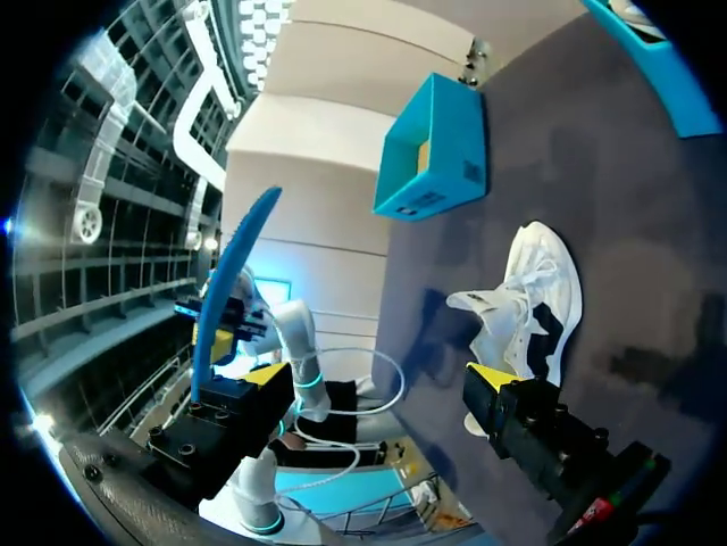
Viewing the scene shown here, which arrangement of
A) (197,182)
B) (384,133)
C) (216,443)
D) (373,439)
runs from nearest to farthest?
(216,443)
(373,439)
(384,133)
(197,182)

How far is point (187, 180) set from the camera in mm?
4993

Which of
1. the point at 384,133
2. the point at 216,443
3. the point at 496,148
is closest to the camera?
the point at 216,443

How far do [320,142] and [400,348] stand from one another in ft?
5.106

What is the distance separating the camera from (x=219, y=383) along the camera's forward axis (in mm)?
70

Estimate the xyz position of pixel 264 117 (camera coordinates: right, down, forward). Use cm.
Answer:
(-91.6, -128.9, 141.8)

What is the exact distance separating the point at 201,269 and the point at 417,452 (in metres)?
7.642

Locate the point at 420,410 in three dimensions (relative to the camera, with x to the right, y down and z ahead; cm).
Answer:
(11.0, 34.5, 56.3)

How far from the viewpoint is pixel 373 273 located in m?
2.114

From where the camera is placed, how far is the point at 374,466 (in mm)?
2102

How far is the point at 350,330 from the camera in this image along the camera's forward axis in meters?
2.129

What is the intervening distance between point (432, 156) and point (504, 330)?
0.332 m

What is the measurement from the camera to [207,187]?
5705 mm

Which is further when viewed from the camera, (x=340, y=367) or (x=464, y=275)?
(x=340, y=367)

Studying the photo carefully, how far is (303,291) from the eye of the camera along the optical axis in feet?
6.379

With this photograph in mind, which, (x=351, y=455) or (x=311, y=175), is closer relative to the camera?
(x=311, y=175)

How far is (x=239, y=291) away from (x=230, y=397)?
1.026ft

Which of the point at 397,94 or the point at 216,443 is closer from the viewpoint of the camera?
the point at 216,443

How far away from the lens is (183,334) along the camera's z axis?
5.435 m

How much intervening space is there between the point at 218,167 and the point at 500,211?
307.32 inches

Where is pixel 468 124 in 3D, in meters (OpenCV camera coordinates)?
(0.194, -0.338, 0.415)

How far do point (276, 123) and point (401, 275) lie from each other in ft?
5.292

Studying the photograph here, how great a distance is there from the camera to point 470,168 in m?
0.417
